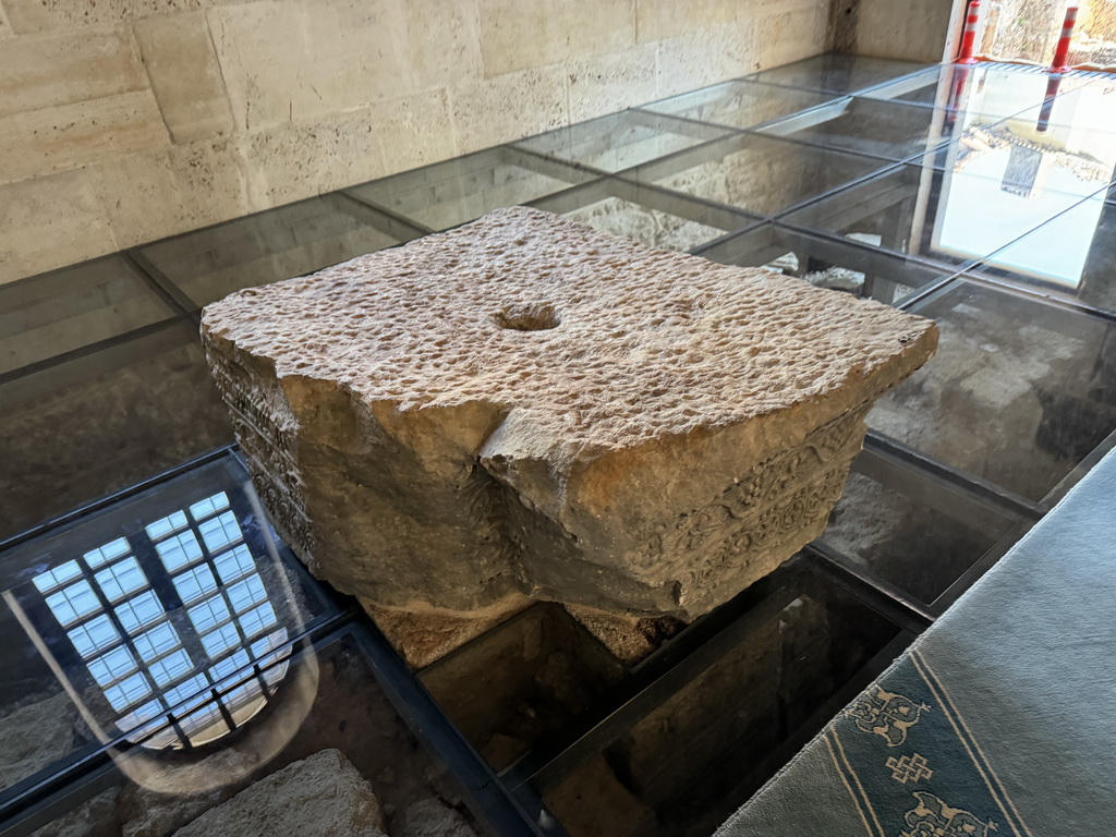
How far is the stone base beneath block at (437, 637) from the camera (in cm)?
191.8
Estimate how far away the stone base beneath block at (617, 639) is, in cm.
189.2
